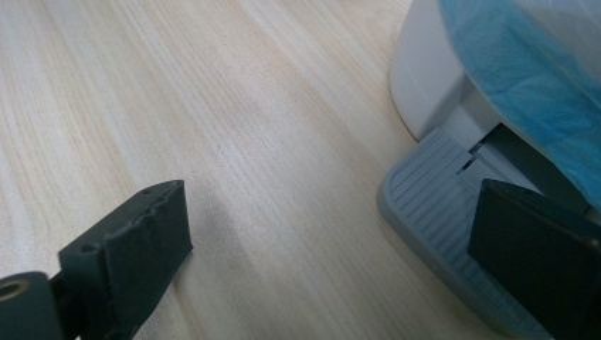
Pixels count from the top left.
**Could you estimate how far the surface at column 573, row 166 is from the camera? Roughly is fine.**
Roughly 9 cm

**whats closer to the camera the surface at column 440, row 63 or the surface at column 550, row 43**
The surface at column 550, row 43

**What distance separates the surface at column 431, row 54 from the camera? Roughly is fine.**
Roughly 10 cm

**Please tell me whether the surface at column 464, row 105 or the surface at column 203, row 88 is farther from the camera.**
The surface at column 203, row 88

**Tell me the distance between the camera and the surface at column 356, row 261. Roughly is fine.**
Roughly 10 cm

